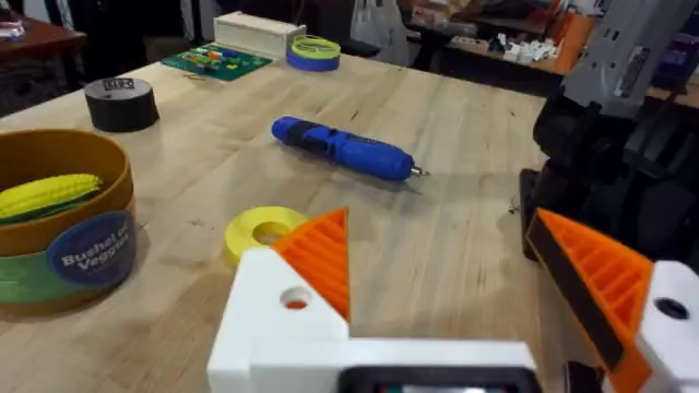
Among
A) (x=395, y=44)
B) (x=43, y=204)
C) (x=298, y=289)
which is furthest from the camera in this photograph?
(x=395, y=44)

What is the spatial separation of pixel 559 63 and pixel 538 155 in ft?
4.07

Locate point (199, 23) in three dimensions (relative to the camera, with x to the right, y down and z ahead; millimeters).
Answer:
(-796, -959, 2153)

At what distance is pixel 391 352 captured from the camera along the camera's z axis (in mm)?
102

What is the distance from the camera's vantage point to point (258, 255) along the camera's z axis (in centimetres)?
15.1

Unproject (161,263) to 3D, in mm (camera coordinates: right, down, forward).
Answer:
(-171, 58, 366)

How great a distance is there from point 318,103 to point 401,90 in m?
0.20

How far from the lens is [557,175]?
435 mm

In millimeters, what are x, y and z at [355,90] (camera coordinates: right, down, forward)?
(18, -219, 788)

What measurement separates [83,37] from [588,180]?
1.40 metres

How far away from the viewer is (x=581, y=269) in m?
0.17

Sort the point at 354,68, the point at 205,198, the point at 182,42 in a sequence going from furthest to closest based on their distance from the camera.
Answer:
the point at 182,42, the point at 354,68, the point at 205,198

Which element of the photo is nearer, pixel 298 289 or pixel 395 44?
pixel 298 289

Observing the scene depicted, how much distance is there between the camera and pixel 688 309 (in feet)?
0.45

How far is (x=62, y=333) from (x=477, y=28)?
1.91 m

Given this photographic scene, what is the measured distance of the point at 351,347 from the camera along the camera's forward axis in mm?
103

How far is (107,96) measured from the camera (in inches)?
21.13

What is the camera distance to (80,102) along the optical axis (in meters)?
0.61

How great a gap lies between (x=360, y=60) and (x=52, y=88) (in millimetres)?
2660

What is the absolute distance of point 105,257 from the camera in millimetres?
307

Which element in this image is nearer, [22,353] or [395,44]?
[22,353]

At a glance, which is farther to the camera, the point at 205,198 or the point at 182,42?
the point at 182,42

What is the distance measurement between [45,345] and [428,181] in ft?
1.43
